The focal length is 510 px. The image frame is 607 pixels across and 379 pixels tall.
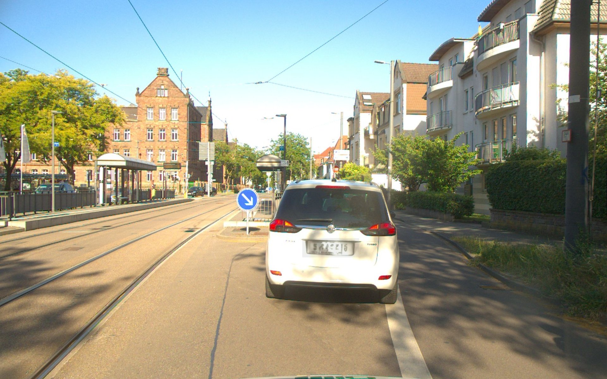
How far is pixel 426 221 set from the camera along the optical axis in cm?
2403

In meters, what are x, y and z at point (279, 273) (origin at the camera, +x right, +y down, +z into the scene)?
(-0.36, 1.05, 6.43)

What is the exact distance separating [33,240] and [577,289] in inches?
552

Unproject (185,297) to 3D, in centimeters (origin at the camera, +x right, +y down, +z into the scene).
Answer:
(-173, 149, 717)

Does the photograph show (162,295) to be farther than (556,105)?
No

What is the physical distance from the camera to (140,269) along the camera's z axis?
9.52m

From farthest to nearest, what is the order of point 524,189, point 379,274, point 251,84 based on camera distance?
point 251,84 > point 524,189 > point 379,274

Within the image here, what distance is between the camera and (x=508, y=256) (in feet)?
33.8

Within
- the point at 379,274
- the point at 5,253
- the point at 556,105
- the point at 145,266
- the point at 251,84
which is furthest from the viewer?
the point at 556,105

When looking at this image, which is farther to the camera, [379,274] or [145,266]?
[145,266]

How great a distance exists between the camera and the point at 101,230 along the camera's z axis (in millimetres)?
18066

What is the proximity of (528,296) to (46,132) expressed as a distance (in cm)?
5245

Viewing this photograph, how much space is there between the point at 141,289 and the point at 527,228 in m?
13.2

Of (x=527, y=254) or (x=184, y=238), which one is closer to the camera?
(x=527, y=254)

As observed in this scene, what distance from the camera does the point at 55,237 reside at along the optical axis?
15.4m

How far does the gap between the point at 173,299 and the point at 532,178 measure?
12810 mm

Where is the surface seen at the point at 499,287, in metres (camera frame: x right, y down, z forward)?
(3.20, 1.62, 8.57)

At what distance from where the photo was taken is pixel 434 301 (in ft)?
24.0

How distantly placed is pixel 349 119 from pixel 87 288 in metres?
69.3

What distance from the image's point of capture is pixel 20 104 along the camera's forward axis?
54278mm

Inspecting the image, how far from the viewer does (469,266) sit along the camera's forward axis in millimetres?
10781

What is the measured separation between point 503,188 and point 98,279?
564 inches

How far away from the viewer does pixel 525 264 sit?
30.1 ft
